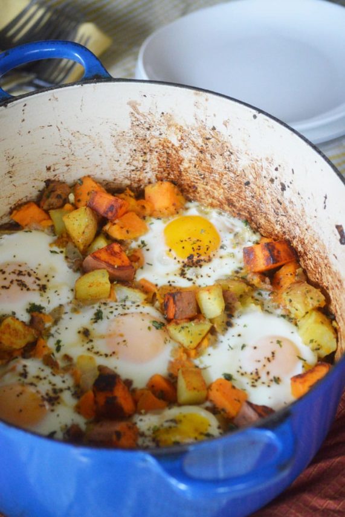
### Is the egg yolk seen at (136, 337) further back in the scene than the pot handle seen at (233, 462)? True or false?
true

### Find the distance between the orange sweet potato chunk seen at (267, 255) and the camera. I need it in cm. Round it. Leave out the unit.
67

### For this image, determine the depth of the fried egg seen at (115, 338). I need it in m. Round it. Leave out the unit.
0.64

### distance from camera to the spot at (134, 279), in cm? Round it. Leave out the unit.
69

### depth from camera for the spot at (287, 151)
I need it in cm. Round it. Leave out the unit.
65

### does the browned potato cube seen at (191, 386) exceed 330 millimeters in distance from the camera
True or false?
true

